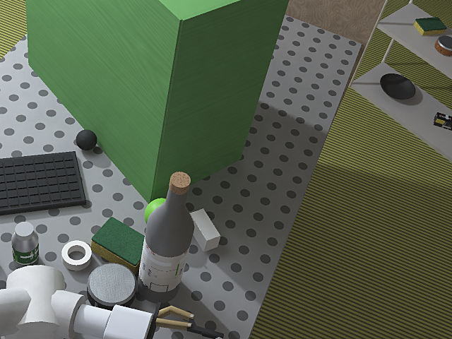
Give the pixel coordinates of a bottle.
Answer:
(25, 245)

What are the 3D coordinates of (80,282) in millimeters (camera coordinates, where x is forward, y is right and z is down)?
(1194, -256, 199)

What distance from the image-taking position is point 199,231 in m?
1.271

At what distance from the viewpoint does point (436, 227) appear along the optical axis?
7.889 ft

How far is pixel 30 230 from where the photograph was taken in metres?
1.134

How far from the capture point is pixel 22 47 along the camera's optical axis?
61.17 inches

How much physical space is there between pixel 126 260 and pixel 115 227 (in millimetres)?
72

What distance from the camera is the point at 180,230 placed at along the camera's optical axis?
1.049 m

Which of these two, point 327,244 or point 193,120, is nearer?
point 193,120

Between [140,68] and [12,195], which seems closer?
[140,68]

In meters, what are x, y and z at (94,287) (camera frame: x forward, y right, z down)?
(1.152, -0.224, 0.202)

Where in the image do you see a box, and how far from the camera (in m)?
(205, 230), 1.268 m

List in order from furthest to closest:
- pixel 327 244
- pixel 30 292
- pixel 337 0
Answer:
pixel 327 244, pixel 337 0, pixel 30 292

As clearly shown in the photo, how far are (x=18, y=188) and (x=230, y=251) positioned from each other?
0.419 metres

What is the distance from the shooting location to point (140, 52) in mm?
1119

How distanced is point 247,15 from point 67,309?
54.4 cm

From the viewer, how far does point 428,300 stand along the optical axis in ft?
7.199

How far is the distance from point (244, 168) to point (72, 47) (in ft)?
1.408

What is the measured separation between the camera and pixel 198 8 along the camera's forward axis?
1.020 meters
